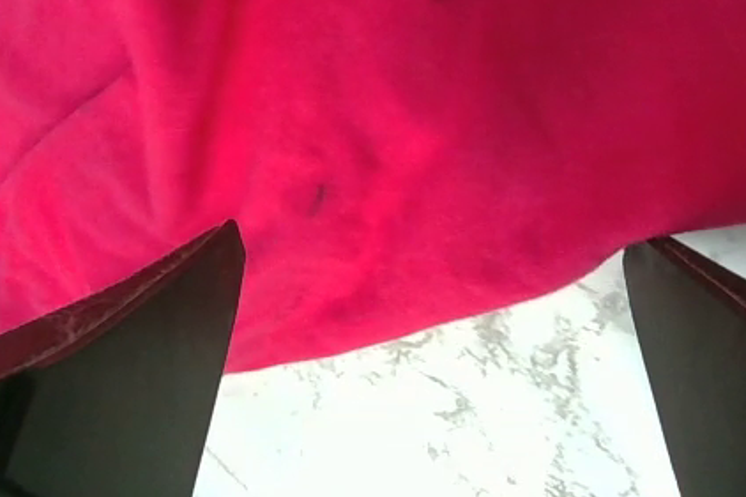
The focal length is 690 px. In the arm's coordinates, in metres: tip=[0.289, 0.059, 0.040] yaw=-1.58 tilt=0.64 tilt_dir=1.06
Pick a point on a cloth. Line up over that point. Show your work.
Cloth: pixel (469, 7)
Where the gripper would land: (490, 183)
Error right in the image: about -0.007 m
Error up in the image: about 0.042 m
Image right, in the arm's axes = (cos(yaw), sin(yaw)) = (cos(-1.58), sin(-1.58)) = (-0.009, -1.000)
Image up, in the arm's axes = (-sin(yaw), cos(yaw)) = (1.000, -0.009)
Move = error right * image right + error up * image up = -0.007 * (-0.009, -1.000) + 0.042 * (1.000, -0.009) = (0.042, 0.007) m
Goal = tip + move = (0.289, 0.059) + (0.042, 0.007) = (0.331, 0.066) m
Distance to move = sqrt(0.042^2 + 0.007^2) = 0.043 m
Lined up before the move (within 0.02 m)? 0.043 >= 0.02, so no
